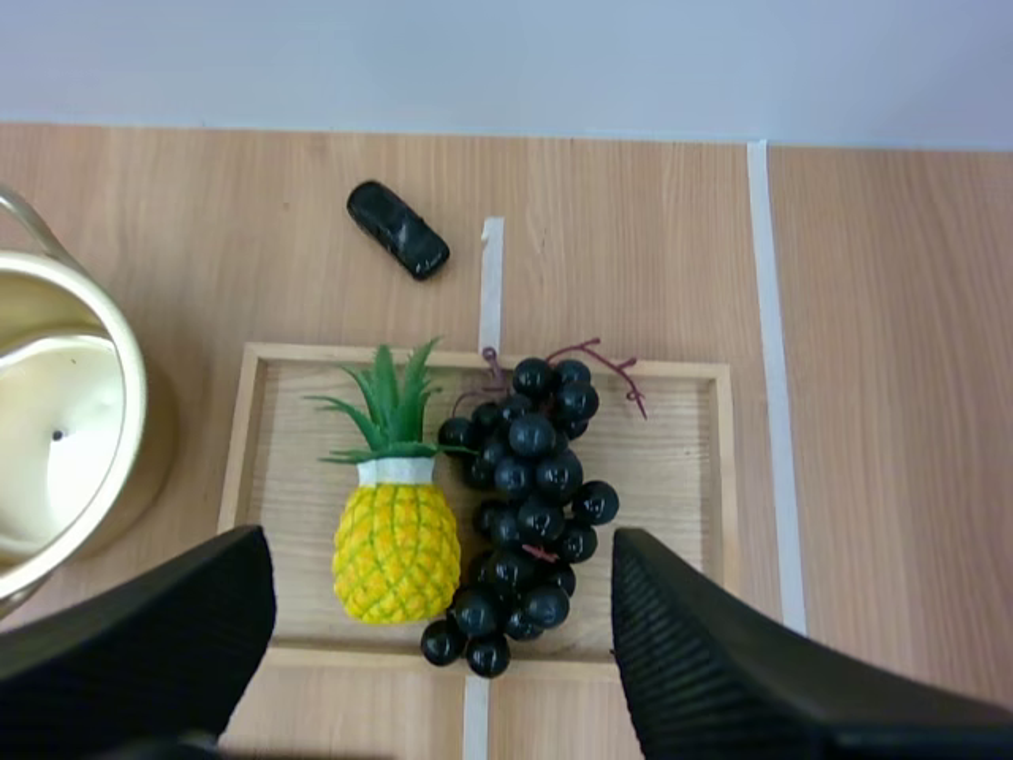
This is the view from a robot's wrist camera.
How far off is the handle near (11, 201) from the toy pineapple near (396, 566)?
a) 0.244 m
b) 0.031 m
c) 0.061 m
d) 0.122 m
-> a) 0.244 m
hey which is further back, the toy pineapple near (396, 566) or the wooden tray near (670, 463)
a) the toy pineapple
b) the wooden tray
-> b) the wooden tray
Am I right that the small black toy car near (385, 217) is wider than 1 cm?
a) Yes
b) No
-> a) Yes
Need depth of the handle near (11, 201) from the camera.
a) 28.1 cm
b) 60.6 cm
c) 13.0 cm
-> a) 28.1 cm
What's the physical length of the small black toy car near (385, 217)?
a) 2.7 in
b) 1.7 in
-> a) 2.7 in
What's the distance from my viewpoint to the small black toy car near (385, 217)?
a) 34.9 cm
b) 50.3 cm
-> a) 34.9 cm
